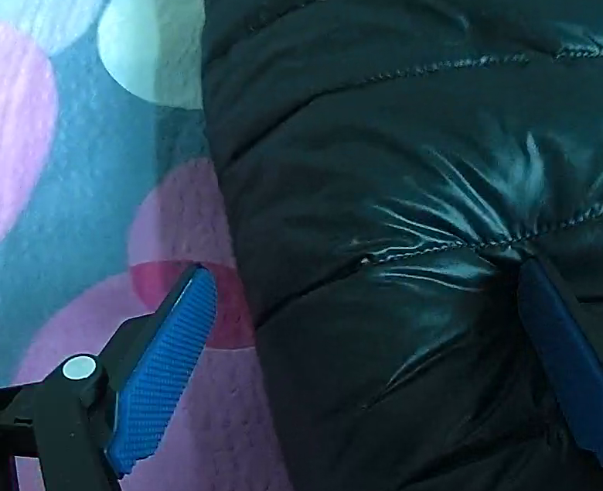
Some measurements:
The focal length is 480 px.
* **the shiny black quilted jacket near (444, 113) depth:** 11.4 cm
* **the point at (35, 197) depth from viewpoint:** 17.6 cm
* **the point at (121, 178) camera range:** 18.5 cm
